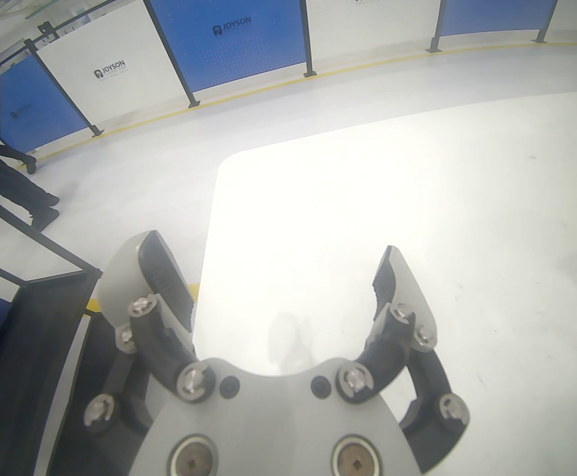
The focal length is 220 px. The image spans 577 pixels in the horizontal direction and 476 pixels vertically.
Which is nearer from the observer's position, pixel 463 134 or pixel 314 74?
pixel 463 134

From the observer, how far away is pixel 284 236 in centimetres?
31.1

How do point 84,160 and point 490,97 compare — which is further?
point 84,160

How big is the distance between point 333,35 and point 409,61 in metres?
0.877

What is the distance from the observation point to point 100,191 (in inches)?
74.54

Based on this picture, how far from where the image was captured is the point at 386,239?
10.90 inches

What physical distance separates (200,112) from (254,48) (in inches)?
35.56

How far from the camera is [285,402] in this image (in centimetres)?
5.6

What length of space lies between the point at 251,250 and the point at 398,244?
19.4cm

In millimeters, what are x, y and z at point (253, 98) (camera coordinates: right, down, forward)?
(-294, -1551, 2353)

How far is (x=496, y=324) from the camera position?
19.7cm

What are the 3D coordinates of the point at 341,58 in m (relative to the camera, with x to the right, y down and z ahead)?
(0.702, -2.066, 2.387)

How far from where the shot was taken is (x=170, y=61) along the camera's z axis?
89.29 inches

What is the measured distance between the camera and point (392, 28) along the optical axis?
2.174 m

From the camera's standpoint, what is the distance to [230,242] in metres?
0.325

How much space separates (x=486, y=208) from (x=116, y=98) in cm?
360.4
